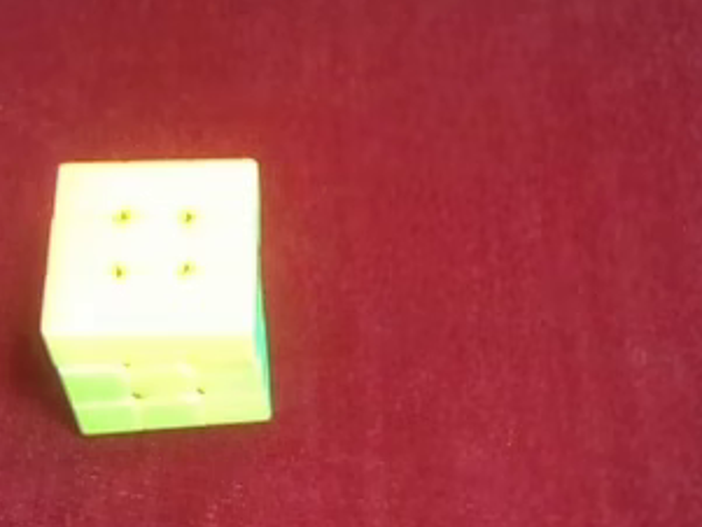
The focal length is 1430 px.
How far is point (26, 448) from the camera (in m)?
0.41
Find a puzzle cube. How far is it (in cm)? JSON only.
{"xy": [152, 311], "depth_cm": 36.0}
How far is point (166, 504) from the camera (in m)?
0.39
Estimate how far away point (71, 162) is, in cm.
46.8
